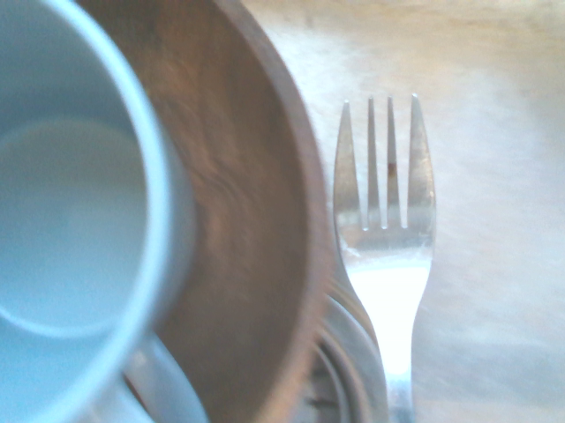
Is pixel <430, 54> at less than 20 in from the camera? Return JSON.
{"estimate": true}
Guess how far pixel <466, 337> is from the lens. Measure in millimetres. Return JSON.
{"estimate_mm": 204}
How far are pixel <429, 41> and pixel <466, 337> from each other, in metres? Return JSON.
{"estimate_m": 0.118}
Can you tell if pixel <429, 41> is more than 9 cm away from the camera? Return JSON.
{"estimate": true}
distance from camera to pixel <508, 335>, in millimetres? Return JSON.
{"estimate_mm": 204}
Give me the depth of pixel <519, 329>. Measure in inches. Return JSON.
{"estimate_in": 8.0}
